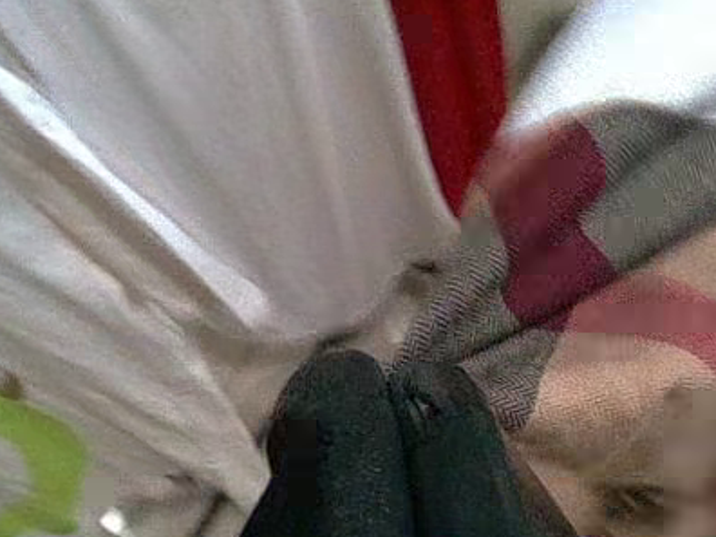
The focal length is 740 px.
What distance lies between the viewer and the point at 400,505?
6.5cm

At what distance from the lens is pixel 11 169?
1.419 ft

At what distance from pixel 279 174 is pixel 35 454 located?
1.256 ft

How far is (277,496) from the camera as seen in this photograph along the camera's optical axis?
7.0cm

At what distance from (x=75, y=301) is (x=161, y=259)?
3.74 inches

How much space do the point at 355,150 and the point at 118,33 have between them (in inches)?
10.69

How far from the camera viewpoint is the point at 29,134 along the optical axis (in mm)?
410

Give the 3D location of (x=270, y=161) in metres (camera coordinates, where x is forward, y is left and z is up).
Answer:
(0.799, 0.095, 0.113)

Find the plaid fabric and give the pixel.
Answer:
(622,313)

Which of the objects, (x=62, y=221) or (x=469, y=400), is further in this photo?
(x=62, y=221)

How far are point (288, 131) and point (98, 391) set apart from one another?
325 millimetres

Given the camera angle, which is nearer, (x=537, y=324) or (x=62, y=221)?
(x=537, y=324)

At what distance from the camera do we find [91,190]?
1.444ft

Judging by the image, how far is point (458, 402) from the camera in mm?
80

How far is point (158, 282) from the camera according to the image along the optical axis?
0.514 metres

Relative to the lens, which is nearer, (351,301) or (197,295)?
(197,295)

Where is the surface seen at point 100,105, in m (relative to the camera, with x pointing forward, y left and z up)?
(0.693, 0.242, 0.152)

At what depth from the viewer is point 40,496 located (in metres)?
0.727
